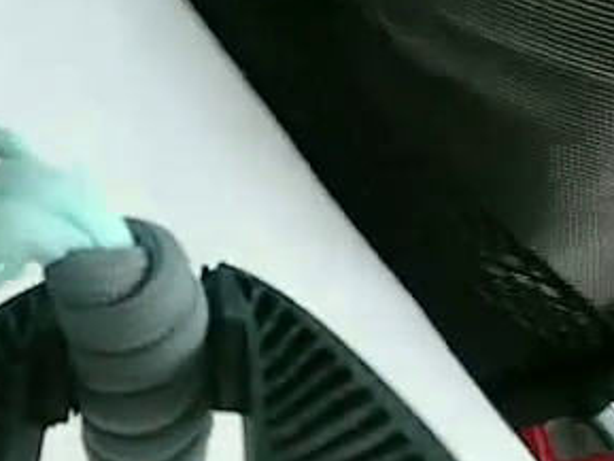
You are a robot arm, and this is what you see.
1. Depth comparison between point (81, 236) and point (111, 103): which is farther? Reply in plain English.
Comparing point (81, 236) with point (111, 103), the object at greater depth is point (111, 103).
2. Depth comparison between point (277, 442) and point (109, 58): which is farther? Reply in plain English.
Comparing point (277, 442) with point (109, 58), the object at greater depth is point (109, 58).
3. Depth comparison between point (256, 245) and point (302, 398): which is farther? Reply in plain English.
Comparing point (256, 245) with point (302, 398), the object at greater depth is point (256, 245).
4. the camera and point (298, 417) less than 2 inches apart?
No
5. how far away is point (109, 58) from point (81, 236)
Reply in plain English.
The segment joining point (81, 236) and point (109, 58) has a length of 14.8 inches.
6. Determine the distance from point (256, 245) to point (111, 103). Reply in plain English.
The Euclidean distance from point (256, 245) to point (111, 103) measures 3.9 inches.
